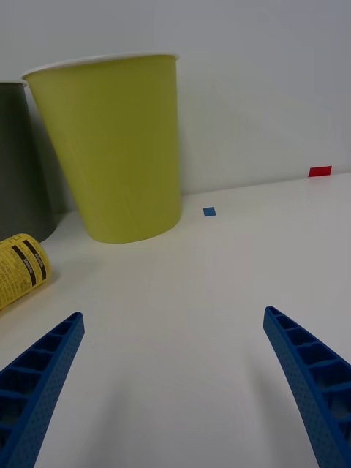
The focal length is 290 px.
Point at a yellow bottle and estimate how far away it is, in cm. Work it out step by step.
Location: (22, 264)
Edge pixels: (25, 234), (25, 293)
Span in pixels = 293 − 234 = 59 px
Physical span ≈ 6.6 cm
Distance from the camera = focal length × physical span ÷ span in pixels = 290 × 6.6 ÷ 59 = 32.4 cm
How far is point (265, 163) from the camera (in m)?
0.56
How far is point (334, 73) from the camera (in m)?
0.49
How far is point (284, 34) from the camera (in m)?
0.46
